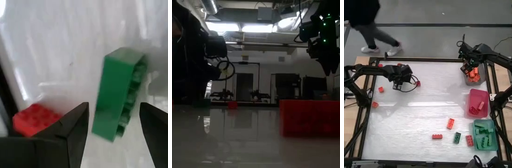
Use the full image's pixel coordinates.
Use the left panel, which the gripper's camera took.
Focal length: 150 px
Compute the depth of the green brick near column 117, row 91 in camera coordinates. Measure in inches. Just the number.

3.8

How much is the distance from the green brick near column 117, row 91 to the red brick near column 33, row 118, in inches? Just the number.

4.6

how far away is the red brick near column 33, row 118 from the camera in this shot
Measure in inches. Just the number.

6.9

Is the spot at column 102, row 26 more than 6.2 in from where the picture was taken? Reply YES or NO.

NO.

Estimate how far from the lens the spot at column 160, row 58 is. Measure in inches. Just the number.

4.1

